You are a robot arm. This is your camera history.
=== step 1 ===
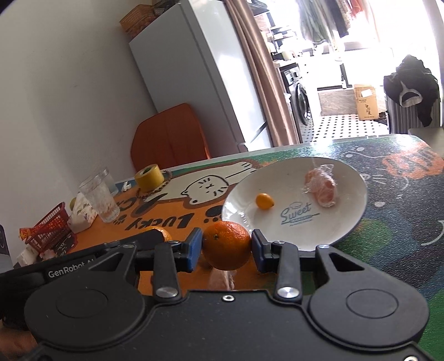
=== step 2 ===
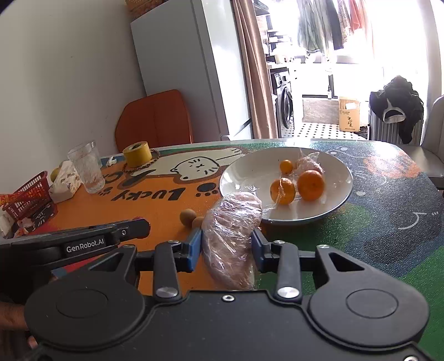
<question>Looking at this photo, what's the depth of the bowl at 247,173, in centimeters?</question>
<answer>36.5 centimeters</answer>
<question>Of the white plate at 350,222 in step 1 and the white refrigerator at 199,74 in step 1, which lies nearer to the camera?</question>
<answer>the white plate</answer>
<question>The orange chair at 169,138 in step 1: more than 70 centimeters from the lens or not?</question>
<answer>yep</answer>
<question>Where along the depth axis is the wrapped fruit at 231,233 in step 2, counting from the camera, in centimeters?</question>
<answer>13.0 centimeters</answer>
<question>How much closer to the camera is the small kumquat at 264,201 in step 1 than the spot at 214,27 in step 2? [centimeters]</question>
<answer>52.7 centimeters</answer>
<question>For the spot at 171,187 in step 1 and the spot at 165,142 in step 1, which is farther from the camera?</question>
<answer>the spot at 165,142 in step 1</answer>
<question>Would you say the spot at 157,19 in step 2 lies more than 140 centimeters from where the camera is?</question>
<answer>nope</answer>
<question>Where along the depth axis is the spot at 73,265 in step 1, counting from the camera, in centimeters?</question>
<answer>8.9 centimeters</answer>
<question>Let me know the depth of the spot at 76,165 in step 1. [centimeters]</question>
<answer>83.3 centimeters</answer>
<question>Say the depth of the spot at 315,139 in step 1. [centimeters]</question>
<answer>208.0 centimeters</answer>
